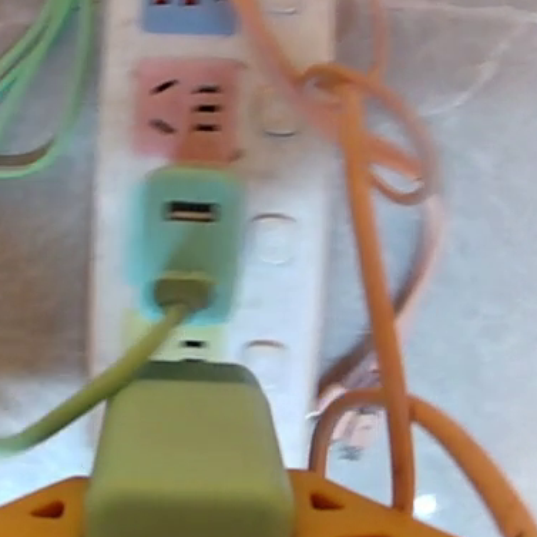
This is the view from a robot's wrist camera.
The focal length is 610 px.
How wide is the teal plug near (188,237) where the fingers would close on it (centimetres)? Answer in a sentence. Answer: A grasp on the teal plug near (188,237) requires a jaw opening of about 3.4 centimeters.
Of the teal plug near (188,237) and the green adapter near (188,502), which one is farther from the camera? Answer in a sentence. Answer: Ranking the green adapter near (188,502) and the teal plug near (188,237) by depth, the farther comes out as the teal plug.
What's the as-the-crow-flies distance from the white power strip near (164,69) to the teal plug near (188,237) (centimetres)? Answer in a sentence. Answer: Taking depth into account, the white power strip near (164,69) and the teal plug near (188,237) are 5.7 centimeters apart.
